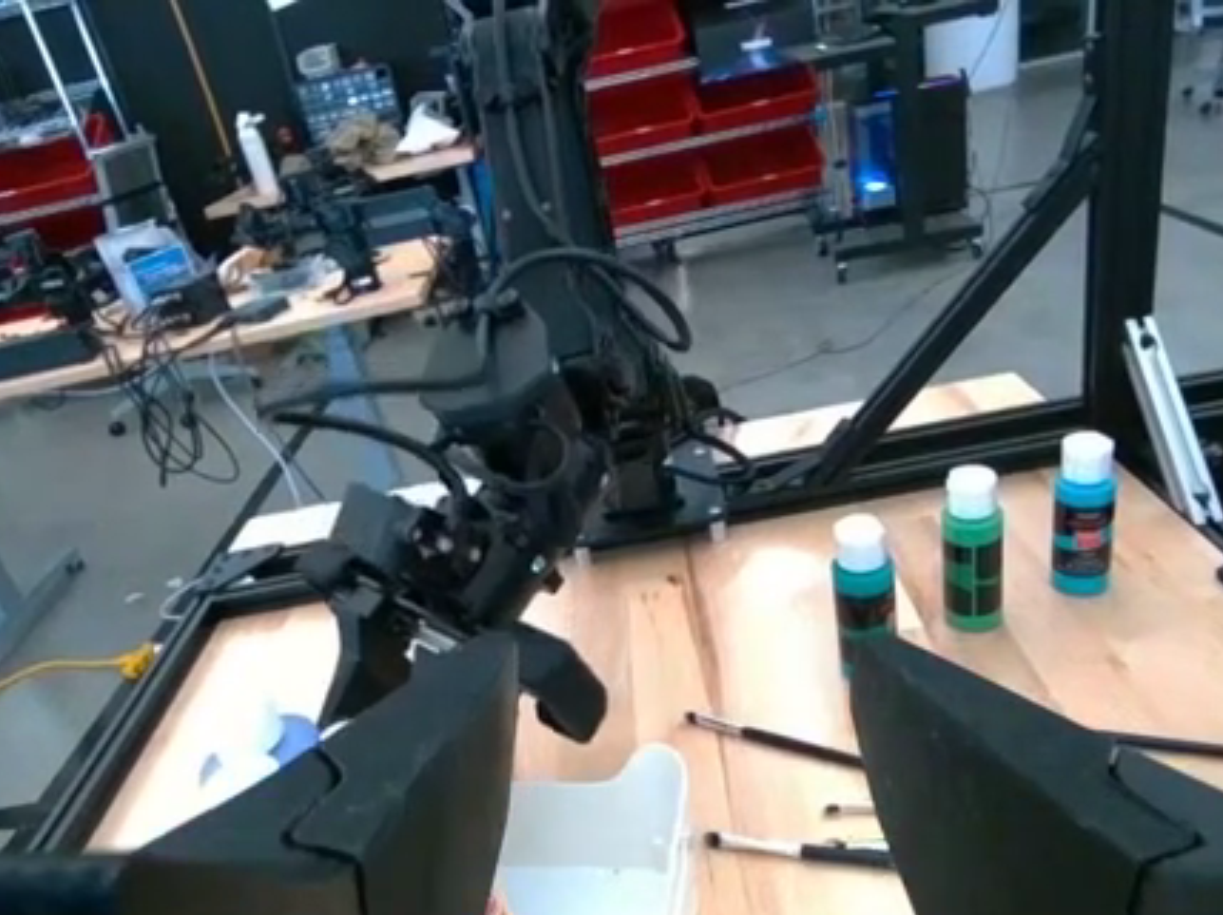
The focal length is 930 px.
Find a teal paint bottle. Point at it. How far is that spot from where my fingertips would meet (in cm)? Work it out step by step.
Where the fingertips would meet: at (692, 682), depth ≈ 11.0 cm
Teal paint bottle: at (1090, 486), depth ≈ 53.4 cm
Ahead = object depth - fingertip depth = 53.4 - 11.0 = 42.4 cm
Right of the fingertips ≈ 27.1 cm
Down from the fingertips ≈ -4.0 cm
Distance = √(ahead² + right² + down²) = √(42.4² + 27.1² + (-4.0)²) = 50.5 cm
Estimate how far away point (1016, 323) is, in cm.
294.6
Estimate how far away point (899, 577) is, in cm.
62.2
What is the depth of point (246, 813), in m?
0.07
